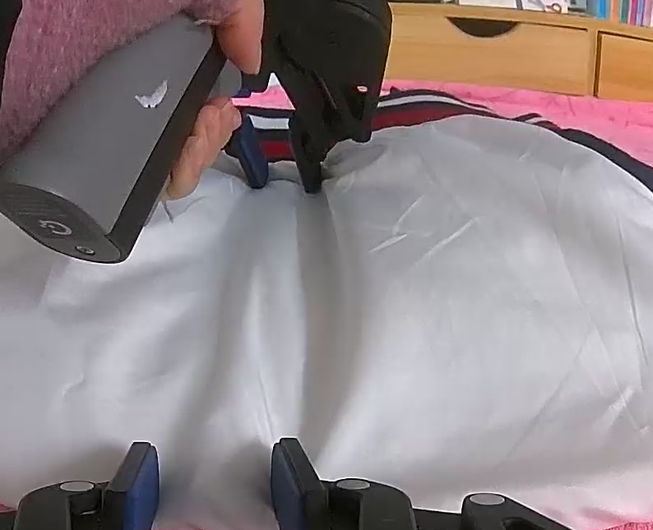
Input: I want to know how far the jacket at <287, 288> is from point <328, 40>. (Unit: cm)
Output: 9.6
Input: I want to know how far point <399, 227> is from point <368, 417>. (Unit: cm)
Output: 8.7
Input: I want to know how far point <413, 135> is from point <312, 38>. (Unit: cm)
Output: 8.7
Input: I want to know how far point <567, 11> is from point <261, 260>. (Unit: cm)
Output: 50.0
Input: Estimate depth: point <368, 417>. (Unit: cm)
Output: 17.4
